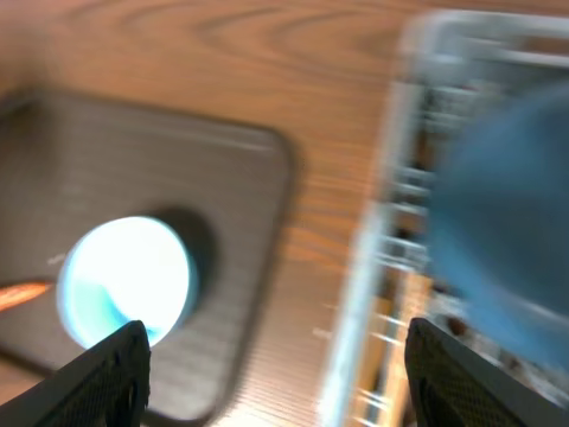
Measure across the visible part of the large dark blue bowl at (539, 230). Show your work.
True size ≈ 17.5 cm
Edge pixels: (539, 90), (539, 361)
Apparent size = 361 - 90 = 271 px
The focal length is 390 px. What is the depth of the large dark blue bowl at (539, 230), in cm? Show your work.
Distance from the camera = focal length × true size / apparent size = 390 × 17.5 / 271 = 25.2 cm
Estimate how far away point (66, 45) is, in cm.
50.1
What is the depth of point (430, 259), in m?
0.280
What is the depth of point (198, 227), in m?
0.391
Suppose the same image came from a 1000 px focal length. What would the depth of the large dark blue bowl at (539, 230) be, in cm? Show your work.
Distance from the camera = focal length × true size / apparent size = 1000 × 17.5 / 271 = 64.6 cm
